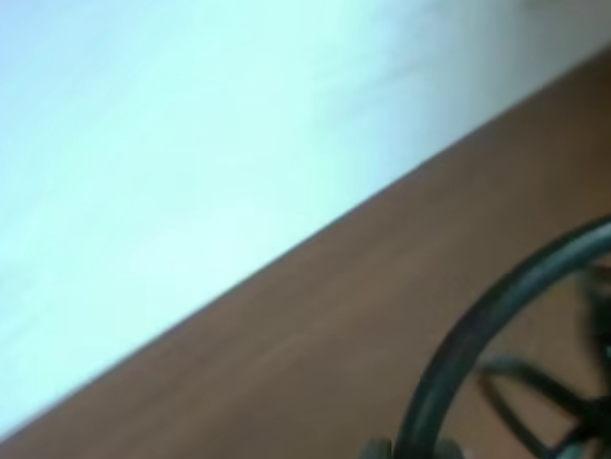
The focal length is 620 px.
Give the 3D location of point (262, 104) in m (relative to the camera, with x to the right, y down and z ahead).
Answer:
(-0.041, -0.129, 0.667)

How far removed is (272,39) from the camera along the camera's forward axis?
64.5 cm

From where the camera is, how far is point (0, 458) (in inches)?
25.51

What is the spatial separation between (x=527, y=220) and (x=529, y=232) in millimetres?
19

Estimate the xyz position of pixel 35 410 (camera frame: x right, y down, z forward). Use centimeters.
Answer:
(-26.1, 17.9, 66.1)

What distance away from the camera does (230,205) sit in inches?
27.20

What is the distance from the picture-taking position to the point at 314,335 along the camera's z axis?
64.1 cm

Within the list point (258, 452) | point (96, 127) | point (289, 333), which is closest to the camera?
point (258, 452)

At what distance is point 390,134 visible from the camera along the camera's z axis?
77.4 centimetres

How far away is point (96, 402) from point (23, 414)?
0.06m

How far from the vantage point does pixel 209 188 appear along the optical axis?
671 mm

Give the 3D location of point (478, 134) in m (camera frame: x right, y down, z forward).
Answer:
(0.239, -0.132, 0.837)

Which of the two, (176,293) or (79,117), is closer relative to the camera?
(79,117)

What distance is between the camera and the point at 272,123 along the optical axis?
68.1cm

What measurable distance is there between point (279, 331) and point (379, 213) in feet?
0.67

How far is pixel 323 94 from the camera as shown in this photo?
70.1cm

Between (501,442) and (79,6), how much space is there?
49.3 centimetres

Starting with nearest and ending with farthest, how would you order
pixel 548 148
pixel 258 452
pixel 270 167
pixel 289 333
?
pixel 258 452
pixel 289 333
pixel 270 167
pixel 548 148

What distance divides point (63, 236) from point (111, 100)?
13.1 centimetres

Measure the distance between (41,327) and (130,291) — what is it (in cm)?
8.5

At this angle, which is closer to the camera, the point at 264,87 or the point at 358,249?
the point at 264,87

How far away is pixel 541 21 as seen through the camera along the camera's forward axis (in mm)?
843
